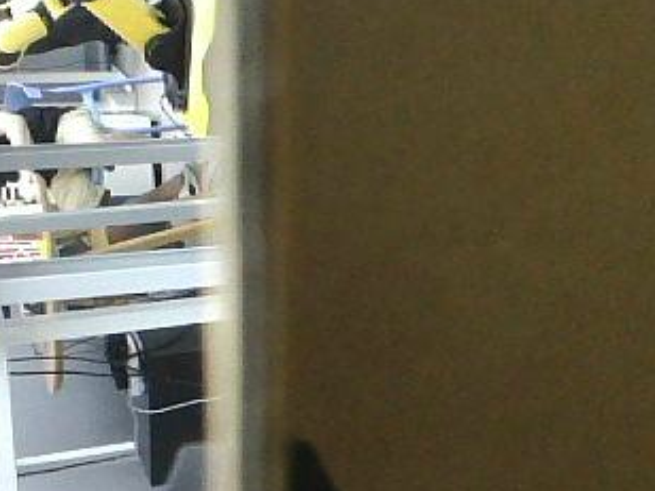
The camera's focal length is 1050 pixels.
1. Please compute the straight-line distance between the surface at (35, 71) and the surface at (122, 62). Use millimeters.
Around 352 mm
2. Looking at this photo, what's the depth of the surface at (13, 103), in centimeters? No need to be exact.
Around 364 cm
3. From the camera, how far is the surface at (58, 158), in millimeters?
Around 2425 mm
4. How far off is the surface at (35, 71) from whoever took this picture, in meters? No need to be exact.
Around 3.67 m
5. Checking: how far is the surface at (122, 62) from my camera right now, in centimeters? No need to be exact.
Around 357 cm
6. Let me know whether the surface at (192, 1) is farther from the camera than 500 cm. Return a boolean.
False
